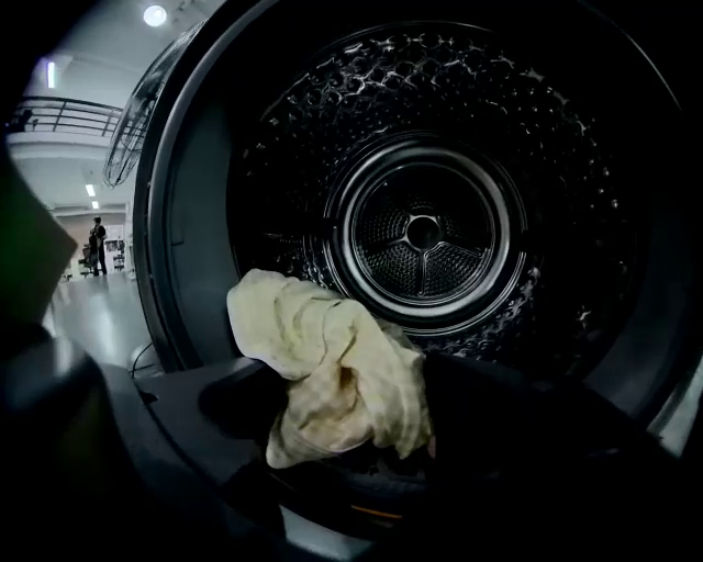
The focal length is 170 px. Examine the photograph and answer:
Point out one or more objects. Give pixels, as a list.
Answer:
- cream cloth (328, 352)

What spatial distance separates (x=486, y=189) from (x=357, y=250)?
0.418 m

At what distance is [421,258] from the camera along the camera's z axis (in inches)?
18.29

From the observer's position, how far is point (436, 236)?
17.49 inches

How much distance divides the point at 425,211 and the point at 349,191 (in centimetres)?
22.8

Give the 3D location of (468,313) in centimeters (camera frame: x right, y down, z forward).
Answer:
(32.1, 10.9, 40.8)

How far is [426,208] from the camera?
43.8 cm

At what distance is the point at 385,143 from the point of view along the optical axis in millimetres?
388

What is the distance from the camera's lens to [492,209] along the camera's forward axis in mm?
368

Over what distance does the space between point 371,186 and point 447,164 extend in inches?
9.10

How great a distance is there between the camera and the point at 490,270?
1.282 feet

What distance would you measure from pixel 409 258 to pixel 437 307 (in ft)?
0.546

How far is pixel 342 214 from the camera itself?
0.475 meters

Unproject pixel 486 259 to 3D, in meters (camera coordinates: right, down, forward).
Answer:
(0.376, -0.043, 0.400)

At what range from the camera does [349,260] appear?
1.644 feet
